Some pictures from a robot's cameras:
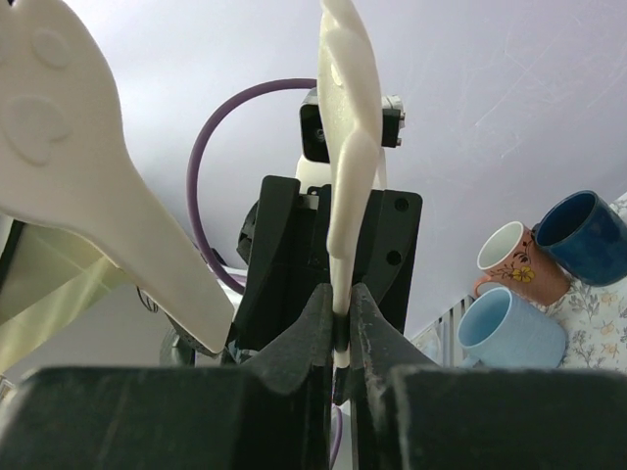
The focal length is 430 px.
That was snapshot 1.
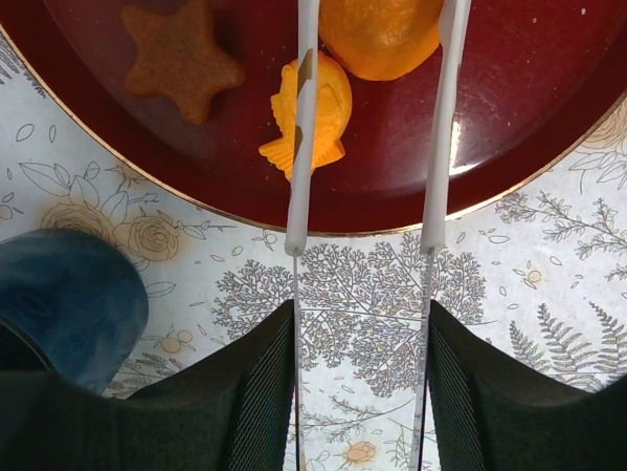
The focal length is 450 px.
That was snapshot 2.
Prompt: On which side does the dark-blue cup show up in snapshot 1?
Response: right

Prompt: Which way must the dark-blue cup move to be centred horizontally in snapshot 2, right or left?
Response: right

